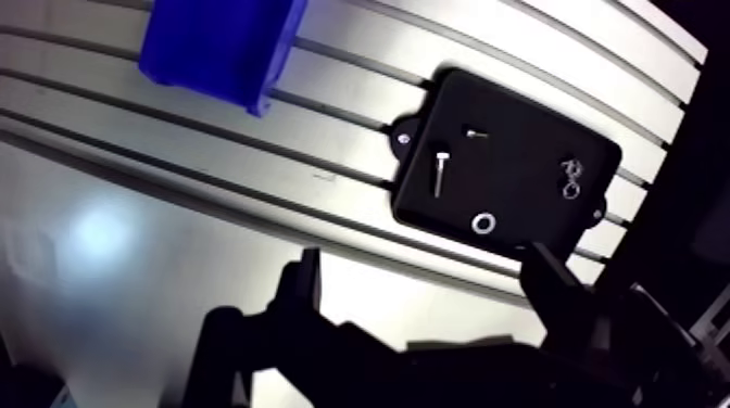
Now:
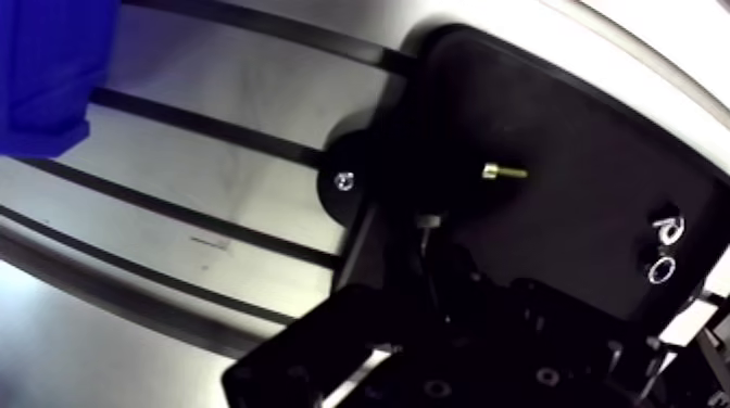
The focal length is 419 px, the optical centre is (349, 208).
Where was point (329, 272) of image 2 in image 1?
[389, 193]
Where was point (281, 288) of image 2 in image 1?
[362, 204]
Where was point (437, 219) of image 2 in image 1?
[447, 154]
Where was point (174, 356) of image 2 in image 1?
[284, 259]
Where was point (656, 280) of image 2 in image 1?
[569, 196]
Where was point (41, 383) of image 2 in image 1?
[142, 317]
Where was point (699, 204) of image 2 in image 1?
[590, 154]
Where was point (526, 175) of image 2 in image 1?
[487, 136]
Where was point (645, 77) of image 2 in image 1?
[546, 87]
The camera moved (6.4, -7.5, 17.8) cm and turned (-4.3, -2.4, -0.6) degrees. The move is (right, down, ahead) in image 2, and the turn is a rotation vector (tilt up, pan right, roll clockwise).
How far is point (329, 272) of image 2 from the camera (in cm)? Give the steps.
In image 1: (389, 193)
Lens distortion: small
With the camera's turn undone = (389, 193) rotated by (4.3, 2.4, 0.6) degrees = (407, 162)
Parallax in y = 162 − 272 = -110 px
Pixels from centre = 162 − 208 = -46 px
Depth = (focal length × move down − pixels from centre × move ahead) / parallax = (419 × (-7.5) − (-46) × 17.8) / (-110) = (-3142.5 − (-818.8)) / (-110) = -2323.7 / (-110) = 21.1 cm
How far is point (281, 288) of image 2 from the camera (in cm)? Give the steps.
In image 1: (362, 204)
Lens distortion: small
With the camera's turn undone = (362, 204) rotated by (4.3, 2.4, 0.6) degrees = (380, 173)
Parallax in y = 173 − 288 = -115 px
Pixels from centre = 173 − 208 = -35 px
Depth = (focal length × move down − pixels from centre × move ahead) / parallax = (419 × (-7.5) − (-35) × 17.8) / (-115) = (-3142.5 − (-623)) / (-115) = -2519.5 / (-115) = 21.9 cm
